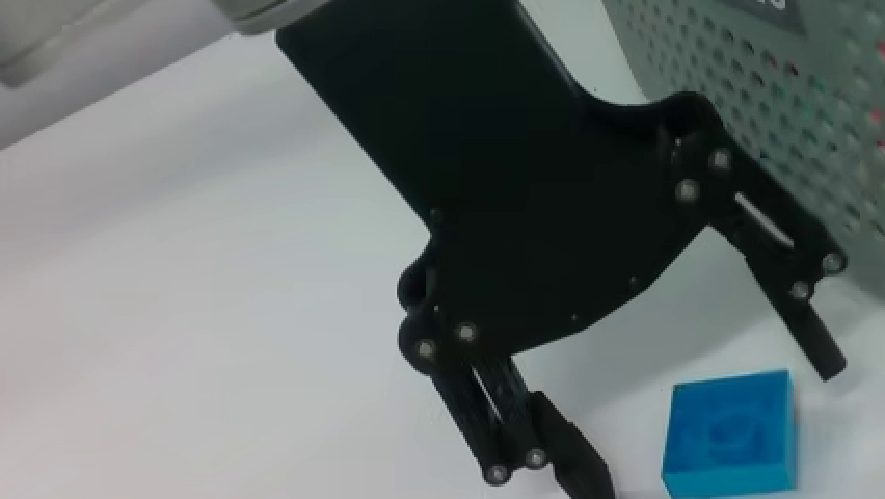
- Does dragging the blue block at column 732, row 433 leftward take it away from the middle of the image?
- No.
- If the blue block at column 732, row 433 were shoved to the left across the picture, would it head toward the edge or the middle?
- The middle.
